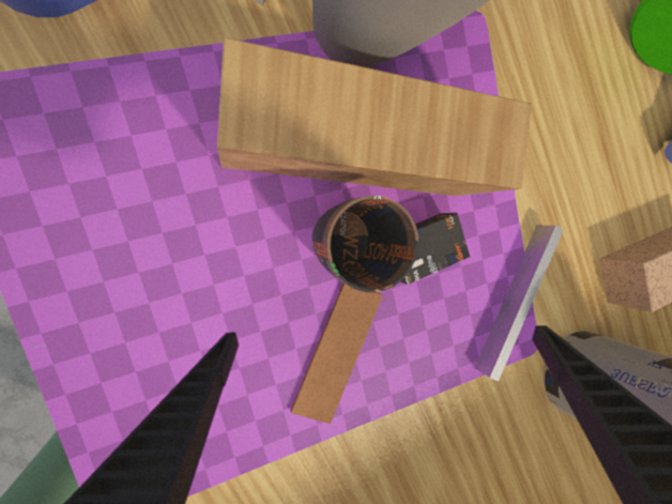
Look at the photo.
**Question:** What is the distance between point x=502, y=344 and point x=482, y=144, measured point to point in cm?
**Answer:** 16 cm.

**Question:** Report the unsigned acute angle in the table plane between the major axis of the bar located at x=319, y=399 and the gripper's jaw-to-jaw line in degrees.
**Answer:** 65 deg.

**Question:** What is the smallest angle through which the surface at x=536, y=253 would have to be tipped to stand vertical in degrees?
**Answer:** 1 deg.

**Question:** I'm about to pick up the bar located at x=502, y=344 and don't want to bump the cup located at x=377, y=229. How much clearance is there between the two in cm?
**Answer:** 12 cm.

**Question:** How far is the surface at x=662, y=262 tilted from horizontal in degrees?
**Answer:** 1 deg.

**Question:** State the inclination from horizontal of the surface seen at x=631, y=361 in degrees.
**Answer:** 90 deg.

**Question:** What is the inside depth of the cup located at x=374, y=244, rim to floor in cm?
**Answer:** 6 cm.

